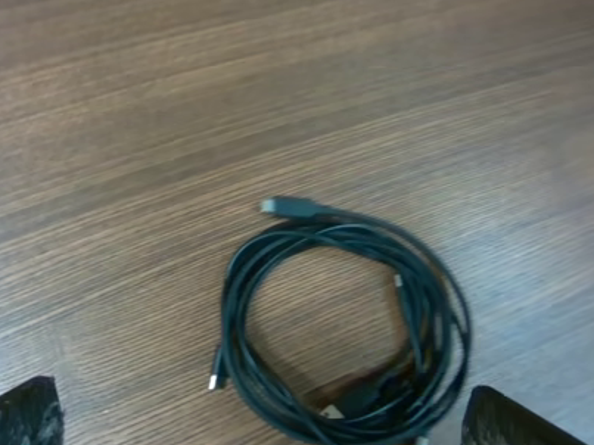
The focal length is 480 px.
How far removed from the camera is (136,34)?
29.4 centimetres

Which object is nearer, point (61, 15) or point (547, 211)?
point (61, 15)

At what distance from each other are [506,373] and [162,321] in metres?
0.20

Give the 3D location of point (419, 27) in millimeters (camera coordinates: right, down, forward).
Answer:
(87, -139, 350)

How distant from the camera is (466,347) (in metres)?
0.28

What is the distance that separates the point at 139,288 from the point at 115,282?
0.01 meters

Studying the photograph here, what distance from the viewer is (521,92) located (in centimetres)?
35.5

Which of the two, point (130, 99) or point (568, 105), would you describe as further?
point (568, 105)

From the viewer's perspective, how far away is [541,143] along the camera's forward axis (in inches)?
13.65

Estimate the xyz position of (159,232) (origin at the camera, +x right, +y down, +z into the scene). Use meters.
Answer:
(-0.077, 0.005, 0.262)

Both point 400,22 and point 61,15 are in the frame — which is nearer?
point 61,15

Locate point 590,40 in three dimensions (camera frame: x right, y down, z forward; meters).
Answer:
(0.228, -0.142, 0.388)

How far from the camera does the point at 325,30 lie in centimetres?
32.9

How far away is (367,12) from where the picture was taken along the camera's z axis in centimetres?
34.3

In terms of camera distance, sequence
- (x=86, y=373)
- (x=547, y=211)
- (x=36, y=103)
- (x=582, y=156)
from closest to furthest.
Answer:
1. (x=86, y=373)
2. (x=36, y=103)
3. (x=547, y=211)
4. (x=582, y=156)

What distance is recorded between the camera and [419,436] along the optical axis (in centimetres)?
25.3

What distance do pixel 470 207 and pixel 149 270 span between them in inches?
8.08

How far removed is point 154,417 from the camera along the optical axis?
23.5cm

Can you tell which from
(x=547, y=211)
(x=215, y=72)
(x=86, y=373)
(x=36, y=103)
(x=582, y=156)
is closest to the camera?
(x=86, y=373)

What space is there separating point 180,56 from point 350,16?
123mm

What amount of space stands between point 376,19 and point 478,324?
217 millimetres

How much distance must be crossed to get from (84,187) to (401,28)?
24.0cm

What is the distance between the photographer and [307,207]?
0.28m
